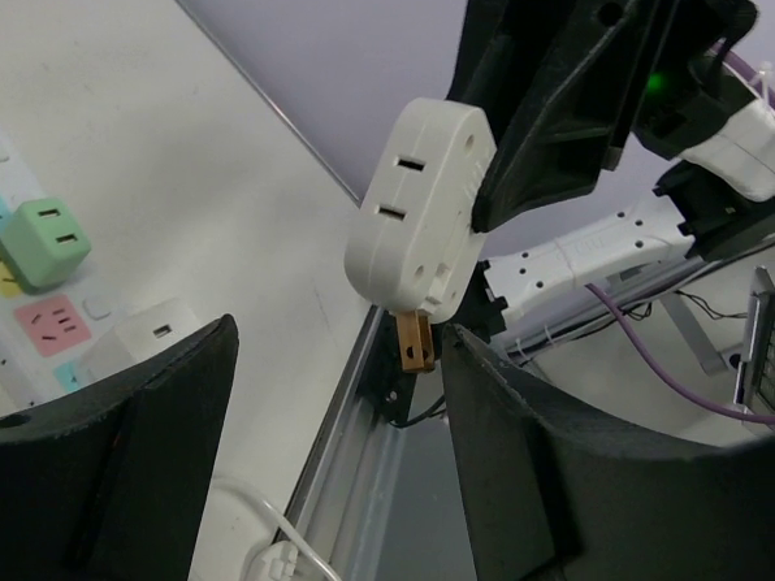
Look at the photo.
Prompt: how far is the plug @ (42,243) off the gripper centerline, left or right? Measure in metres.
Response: Close to 0.171 m left.

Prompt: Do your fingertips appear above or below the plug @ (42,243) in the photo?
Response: In the photo, the fingertips are below the plug @ (42,243).

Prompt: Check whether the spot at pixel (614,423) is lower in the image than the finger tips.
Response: Yes.

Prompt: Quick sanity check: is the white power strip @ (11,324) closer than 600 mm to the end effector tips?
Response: Yes

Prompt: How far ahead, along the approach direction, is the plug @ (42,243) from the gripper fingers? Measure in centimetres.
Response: Still 10.7 cm.

